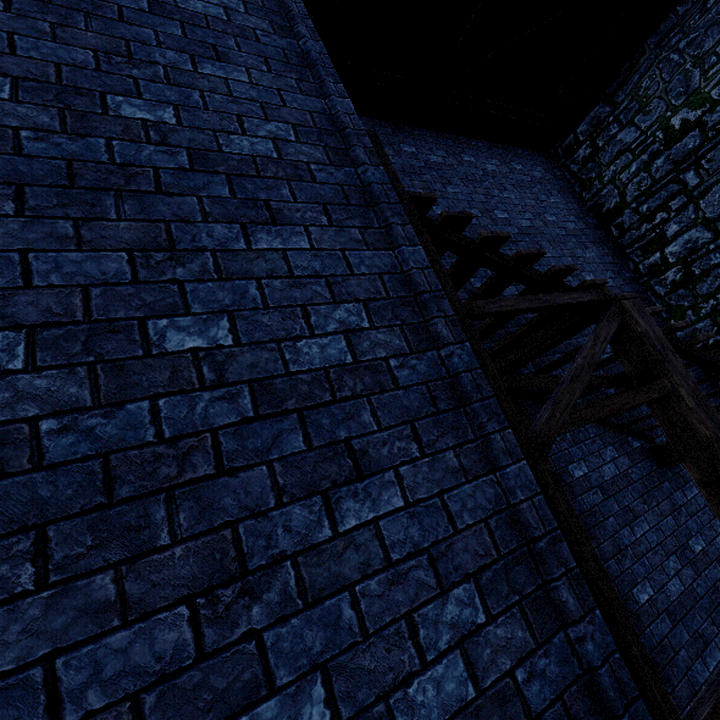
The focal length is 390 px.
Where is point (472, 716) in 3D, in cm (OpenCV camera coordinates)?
(44, 138, 152)

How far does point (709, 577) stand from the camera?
511cm

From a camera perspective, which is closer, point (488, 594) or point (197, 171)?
point (488, 594)

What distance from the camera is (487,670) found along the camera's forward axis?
1.61 meters

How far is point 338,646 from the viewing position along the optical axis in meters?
1.46

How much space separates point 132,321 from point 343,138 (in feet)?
6.93

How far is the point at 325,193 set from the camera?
2568 mm

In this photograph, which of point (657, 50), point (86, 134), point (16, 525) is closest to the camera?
point (16, 525)

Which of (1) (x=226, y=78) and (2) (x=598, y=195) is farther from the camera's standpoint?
(2) (x=598, y=195)

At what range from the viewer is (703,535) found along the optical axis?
5435 millimetres

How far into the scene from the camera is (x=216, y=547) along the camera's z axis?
146 centimetres

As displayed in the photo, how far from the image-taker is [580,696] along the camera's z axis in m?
1.71

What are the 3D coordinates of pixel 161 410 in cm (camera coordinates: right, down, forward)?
(-79, 20, 159)

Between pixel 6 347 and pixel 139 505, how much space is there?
78 cm

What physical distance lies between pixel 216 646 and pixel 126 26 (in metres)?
3.51

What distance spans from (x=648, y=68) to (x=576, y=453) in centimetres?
799

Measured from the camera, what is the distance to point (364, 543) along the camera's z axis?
1.66 m

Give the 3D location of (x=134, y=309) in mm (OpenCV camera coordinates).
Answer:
(-984, -224, 1740)

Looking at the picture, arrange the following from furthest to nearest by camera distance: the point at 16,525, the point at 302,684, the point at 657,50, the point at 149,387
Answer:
the point at 657,50 > the point at 149,387 > the point at 302,684 > the point at 16,525

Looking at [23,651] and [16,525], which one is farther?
[16,525]

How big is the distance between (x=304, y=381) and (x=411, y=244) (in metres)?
1.30

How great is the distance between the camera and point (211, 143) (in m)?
2.38

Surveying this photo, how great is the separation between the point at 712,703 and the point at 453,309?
259 centimetres
